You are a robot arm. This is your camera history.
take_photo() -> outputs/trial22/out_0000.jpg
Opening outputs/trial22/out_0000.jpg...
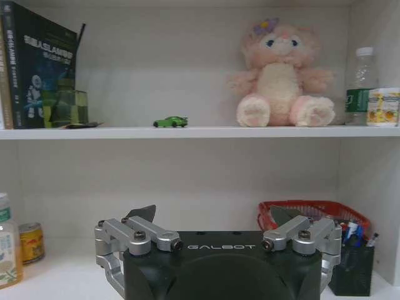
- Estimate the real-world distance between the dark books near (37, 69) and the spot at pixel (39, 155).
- 278 mm
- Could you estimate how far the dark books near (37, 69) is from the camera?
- 561 mm
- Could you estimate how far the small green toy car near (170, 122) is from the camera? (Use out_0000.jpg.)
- 538 mm
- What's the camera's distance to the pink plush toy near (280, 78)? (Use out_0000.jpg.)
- 572 mm
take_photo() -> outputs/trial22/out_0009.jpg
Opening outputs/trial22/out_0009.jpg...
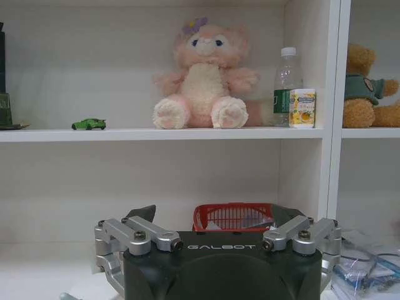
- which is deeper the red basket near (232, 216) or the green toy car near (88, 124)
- the red basket
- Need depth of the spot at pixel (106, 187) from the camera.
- 722 mm
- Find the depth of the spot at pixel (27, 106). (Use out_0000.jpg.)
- 532 mm
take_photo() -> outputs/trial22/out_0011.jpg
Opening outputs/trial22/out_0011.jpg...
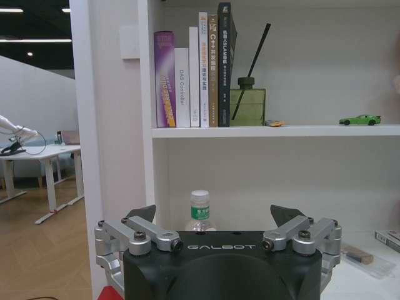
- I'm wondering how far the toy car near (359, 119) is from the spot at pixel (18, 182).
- 4881 mm
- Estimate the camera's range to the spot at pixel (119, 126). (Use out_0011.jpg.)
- 730 mm
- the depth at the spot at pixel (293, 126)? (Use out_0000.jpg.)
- 569 mm
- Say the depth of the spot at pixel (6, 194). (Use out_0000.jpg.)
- 538 mm
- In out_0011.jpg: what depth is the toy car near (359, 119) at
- 558 mm
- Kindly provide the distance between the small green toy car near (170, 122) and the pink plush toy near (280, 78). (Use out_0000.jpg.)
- 276 mm
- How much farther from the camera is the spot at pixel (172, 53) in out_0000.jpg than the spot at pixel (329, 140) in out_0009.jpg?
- 208 mm
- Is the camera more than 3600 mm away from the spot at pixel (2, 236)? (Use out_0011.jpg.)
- no
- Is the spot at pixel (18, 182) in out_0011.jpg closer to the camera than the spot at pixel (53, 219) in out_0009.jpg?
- no
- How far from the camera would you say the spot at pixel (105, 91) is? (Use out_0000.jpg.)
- 699 mm
